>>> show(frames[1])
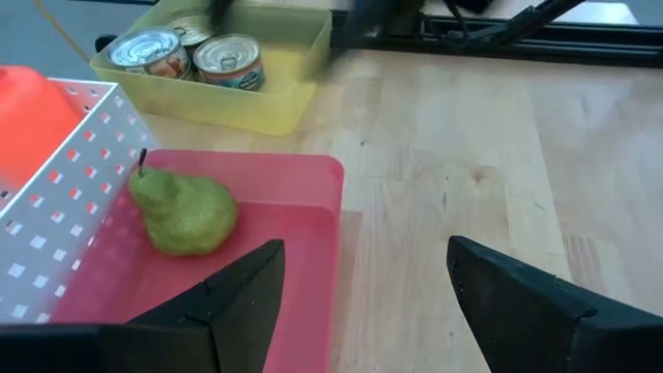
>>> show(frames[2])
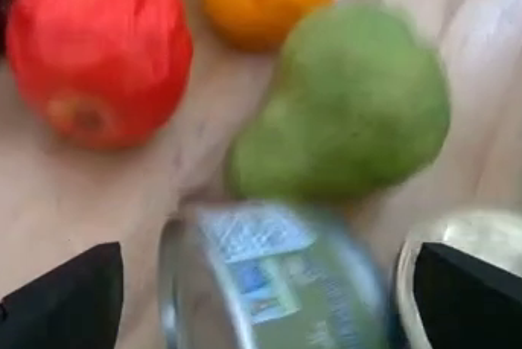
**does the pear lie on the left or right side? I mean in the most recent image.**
right

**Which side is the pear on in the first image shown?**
left

